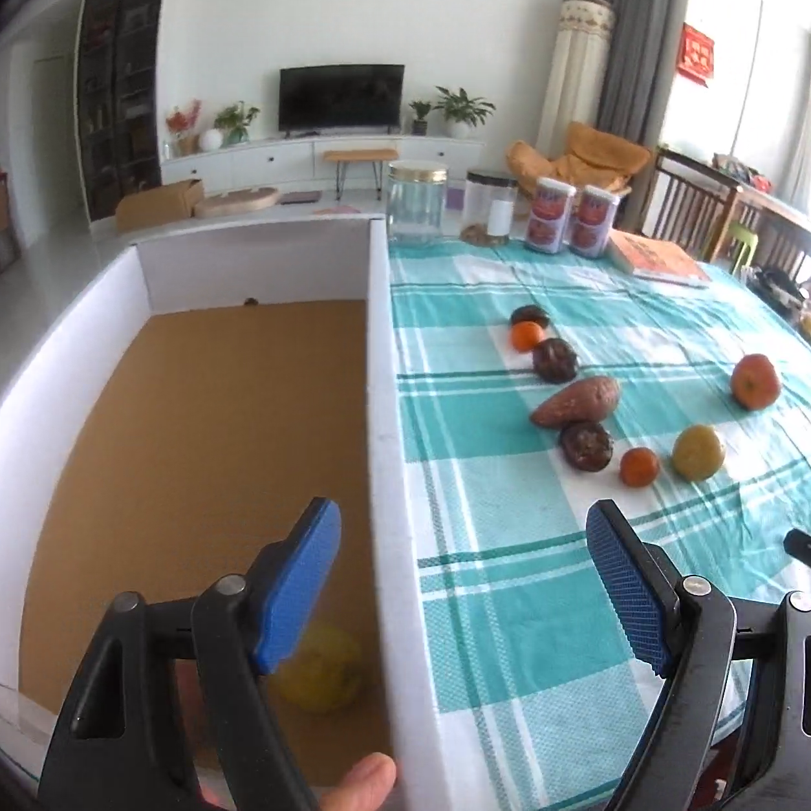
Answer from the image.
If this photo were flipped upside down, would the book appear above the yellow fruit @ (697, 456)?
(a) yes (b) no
b
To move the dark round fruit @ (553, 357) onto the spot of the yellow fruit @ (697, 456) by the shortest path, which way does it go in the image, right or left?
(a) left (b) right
b
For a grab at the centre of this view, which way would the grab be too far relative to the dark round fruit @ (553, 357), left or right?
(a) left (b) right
a
